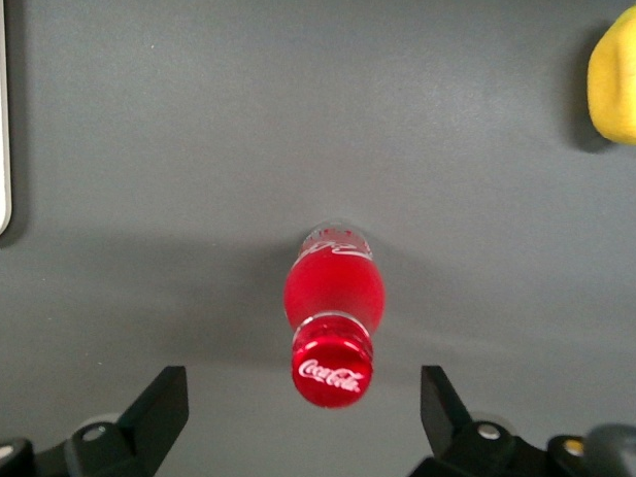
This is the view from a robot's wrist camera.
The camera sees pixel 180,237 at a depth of 0.307 m.
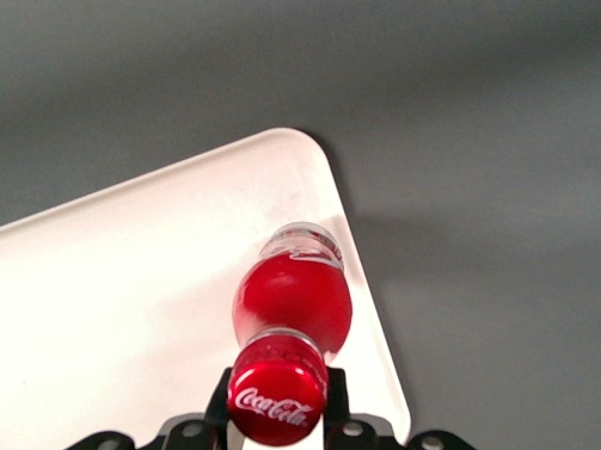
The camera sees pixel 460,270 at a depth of 0.334 m.
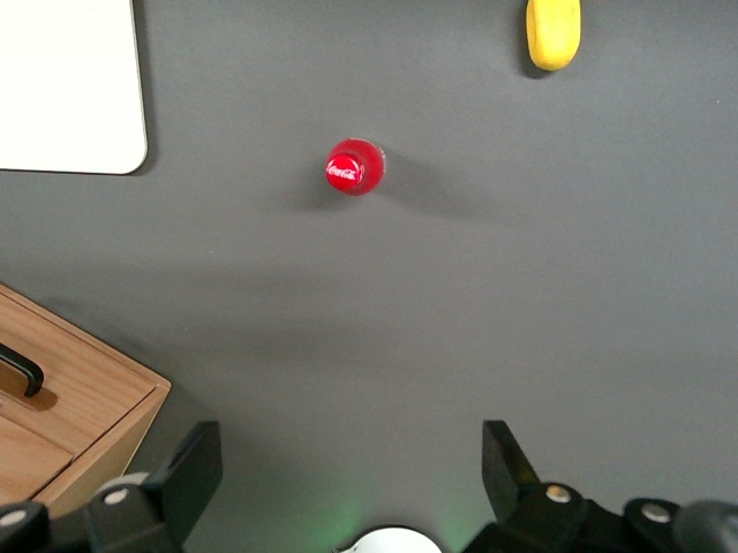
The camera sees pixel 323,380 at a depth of 0.583 m.
